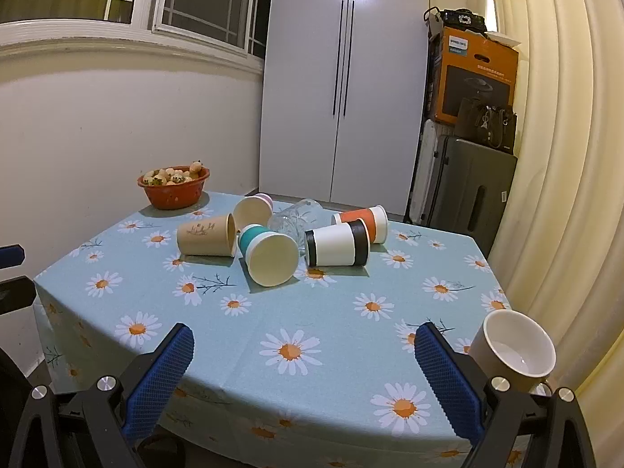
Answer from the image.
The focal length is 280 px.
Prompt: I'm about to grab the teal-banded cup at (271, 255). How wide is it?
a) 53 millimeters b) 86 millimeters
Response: b

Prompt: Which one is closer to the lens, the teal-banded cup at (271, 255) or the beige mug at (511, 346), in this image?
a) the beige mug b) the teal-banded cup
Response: a

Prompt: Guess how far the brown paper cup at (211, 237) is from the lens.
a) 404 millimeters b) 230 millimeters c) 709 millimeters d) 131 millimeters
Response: a

